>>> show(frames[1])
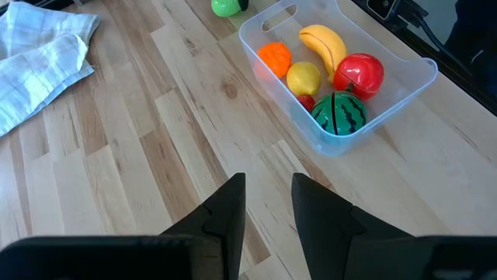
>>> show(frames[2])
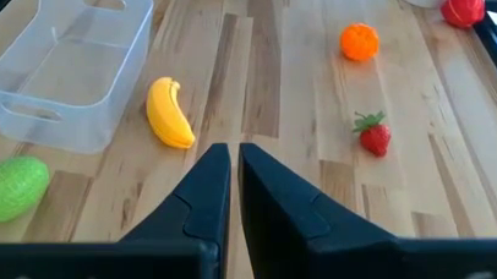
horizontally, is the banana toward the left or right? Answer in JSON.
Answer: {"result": "left"}
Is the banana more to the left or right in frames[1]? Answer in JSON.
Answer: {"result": "right"}
